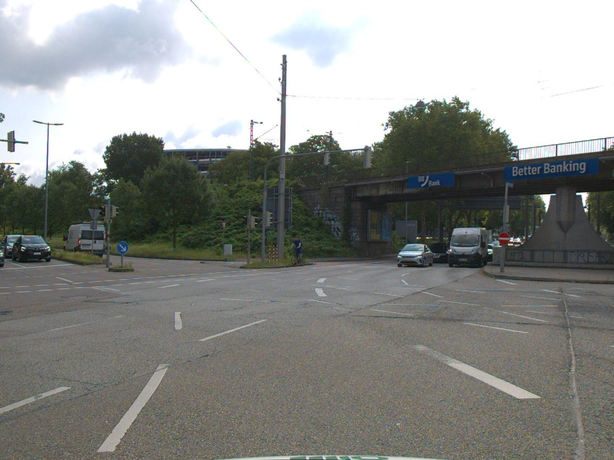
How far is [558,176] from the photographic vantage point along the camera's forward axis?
125 ft

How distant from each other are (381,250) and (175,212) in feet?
69.4

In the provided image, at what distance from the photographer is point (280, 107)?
4138 centimetres

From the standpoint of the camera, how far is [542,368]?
7.96 meters

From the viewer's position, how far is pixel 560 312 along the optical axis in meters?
15.8

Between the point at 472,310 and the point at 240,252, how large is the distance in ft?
133

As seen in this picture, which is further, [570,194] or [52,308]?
[570,194]

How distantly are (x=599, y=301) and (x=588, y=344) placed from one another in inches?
434

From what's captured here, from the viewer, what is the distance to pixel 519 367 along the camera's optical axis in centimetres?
804

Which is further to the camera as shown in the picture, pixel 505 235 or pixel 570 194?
pixel 570 194

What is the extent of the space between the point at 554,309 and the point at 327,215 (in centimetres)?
4389

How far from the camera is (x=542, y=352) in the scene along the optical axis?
919 cm

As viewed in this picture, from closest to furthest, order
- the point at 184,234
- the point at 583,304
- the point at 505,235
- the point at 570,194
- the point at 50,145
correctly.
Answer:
1. the point at 583,304
2. the point at 505,235
3. the point at 570,194
4. the point at 50,145
5. the point at 184,234

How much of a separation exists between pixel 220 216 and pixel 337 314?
52006 millimetres

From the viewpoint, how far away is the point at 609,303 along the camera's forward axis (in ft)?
62.1

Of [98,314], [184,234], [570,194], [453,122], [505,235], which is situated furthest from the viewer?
[453,122]

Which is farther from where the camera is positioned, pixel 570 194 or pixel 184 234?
pixel 184 234

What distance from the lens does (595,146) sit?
120 feet

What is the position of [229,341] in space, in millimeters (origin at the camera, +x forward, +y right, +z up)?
(10717, -1340, -1839)

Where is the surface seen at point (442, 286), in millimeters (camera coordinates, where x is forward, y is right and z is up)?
(27547, 6002, -2406)

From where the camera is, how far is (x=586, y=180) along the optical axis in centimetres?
3683

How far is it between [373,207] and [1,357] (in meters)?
57.3

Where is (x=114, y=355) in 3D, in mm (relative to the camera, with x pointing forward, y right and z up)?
(9575, -2971, -1842)
